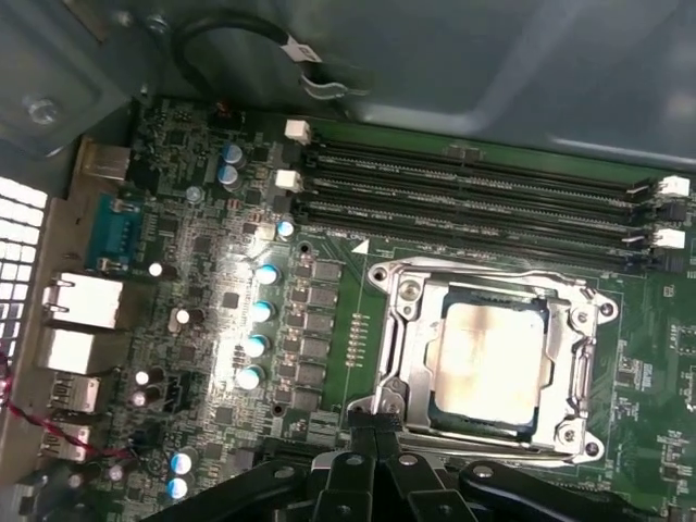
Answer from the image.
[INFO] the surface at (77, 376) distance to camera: 6.4 inches
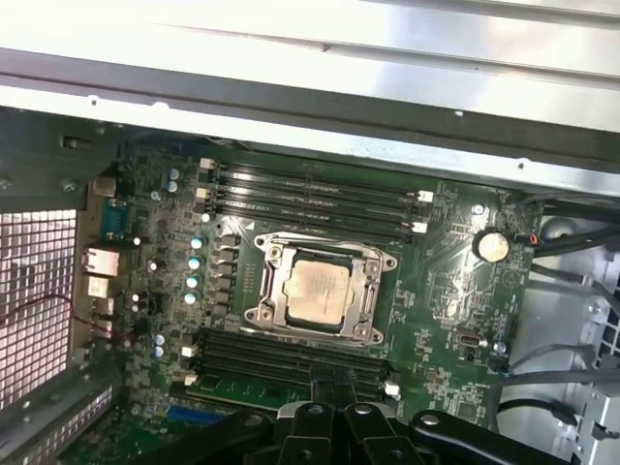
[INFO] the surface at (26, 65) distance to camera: 5.0 inches
